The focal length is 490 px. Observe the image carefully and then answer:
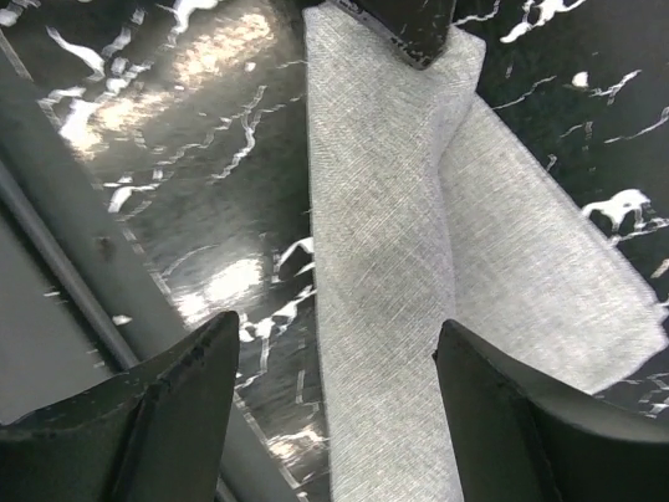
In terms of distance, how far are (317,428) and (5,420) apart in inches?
5.79

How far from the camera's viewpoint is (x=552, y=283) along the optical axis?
214 mm

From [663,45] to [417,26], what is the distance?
0.11 metres

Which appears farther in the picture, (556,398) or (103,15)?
(103,15)

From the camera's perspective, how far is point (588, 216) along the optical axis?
208mm

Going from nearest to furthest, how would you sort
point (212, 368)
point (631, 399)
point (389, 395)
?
point (212, 368), point (389, 395), point (631, 399)

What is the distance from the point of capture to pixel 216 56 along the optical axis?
19.5cm

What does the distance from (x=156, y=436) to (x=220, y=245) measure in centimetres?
13.3

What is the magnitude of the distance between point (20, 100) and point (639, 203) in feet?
0.86

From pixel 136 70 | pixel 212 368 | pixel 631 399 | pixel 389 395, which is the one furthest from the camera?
pixel 631 399

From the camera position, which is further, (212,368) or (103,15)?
(103,15)

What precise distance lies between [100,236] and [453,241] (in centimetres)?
15.4

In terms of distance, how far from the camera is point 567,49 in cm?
19.4

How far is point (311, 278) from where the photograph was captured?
0.704ft

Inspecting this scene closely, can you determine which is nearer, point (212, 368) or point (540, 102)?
point (212, 368)

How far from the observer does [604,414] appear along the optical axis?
0.08 m

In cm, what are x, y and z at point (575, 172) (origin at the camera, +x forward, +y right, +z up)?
(20.4, 10.1, 3.3)

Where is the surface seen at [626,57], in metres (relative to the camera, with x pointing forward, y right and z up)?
(0.195, 0.117, 0.077)

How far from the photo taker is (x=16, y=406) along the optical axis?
225 millimetres

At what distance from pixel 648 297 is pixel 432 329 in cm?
11.6

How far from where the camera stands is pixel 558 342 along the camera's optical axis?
0.22m

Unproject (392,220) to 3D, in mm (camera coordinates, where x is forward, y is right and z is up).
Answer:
(171, 20, 10)

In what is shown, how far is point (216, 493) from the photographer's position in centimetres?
23.8
